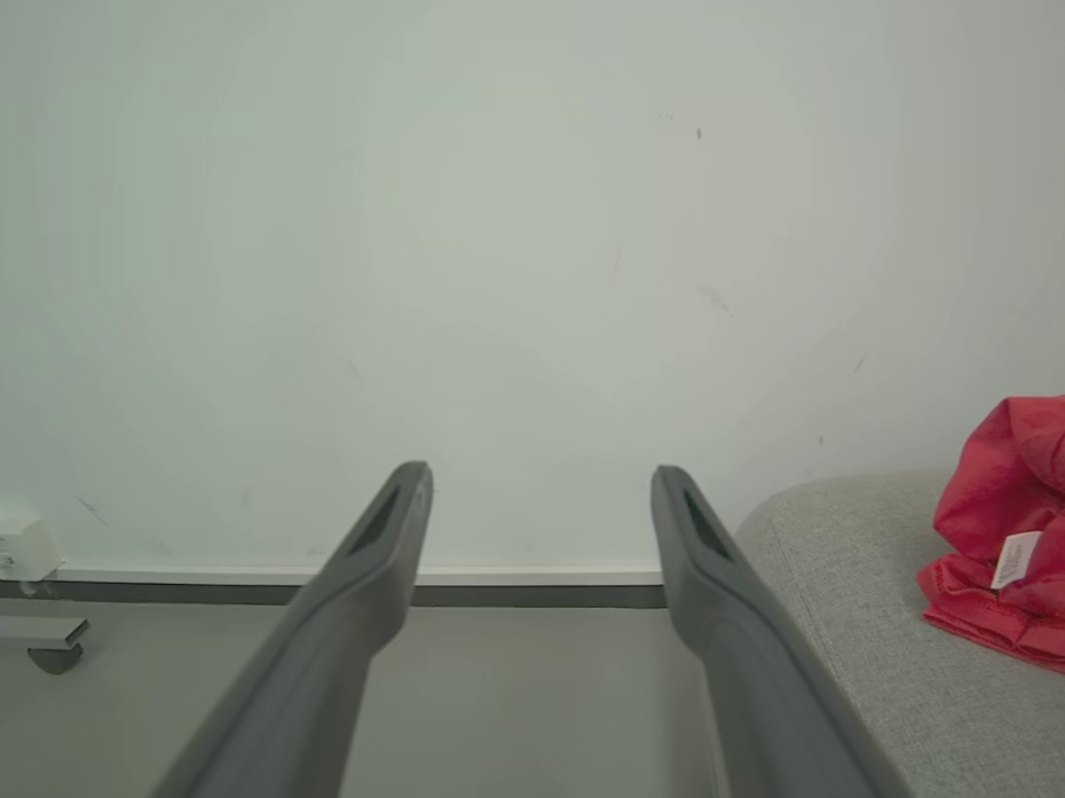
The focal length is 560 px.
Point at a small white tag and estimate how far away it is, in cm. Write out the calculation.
Location: (1020, 542)
Opposite edges: (1002, 588), (1025, 533)
Span in pixels = sqrt((1025 - 1002)^2 + (588 - 533)^2) = 60 px
Physical span ≈ 2.8 cm
Distance = focal length * physical span / span in pixels = 560 * 2.8 / 60 = 26.1 cm
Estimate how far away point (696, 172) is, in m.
0.551
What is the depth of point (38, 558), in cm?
83.5
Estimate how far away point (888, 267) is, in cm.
57.0
